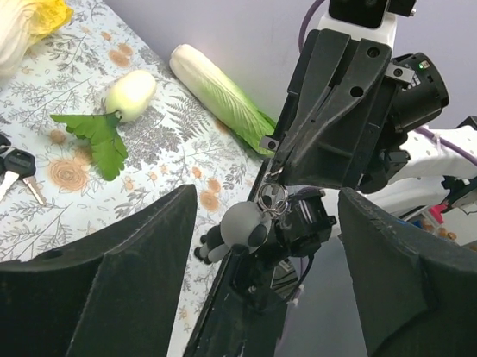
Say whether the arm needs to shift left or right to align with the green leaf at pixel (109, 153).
Left.

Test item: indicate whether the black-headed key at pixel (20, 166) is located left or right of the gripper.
Left.

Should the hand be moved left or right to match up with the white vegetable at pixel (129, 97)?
Left.

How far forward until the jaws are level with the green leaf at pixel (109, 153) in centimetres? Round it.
21 cm.

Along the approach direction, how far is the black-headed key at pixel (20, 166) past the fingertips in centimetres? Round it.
13 cm.

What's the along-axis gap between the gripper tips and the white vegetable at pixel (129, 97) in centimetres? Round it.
30 cm.

